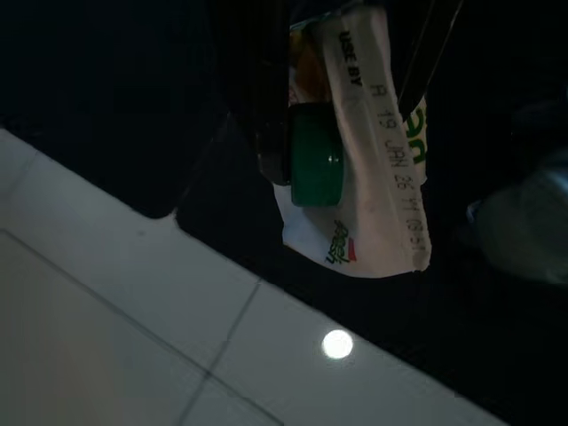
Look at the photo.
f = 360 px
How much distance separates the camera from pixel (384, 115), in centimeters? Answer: 6.8 cm.
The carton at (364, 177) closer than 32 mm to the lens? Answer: Nope.
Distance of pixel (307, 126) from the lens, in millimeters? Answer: 80 mm.
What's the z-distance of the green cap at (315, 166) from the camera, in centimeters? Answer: 8.0 cm.
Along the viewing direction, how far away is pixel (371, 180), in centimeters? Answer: 7.5 cm.
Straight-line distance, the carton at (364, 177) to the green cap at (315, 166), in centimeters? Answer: 1.1 cm.
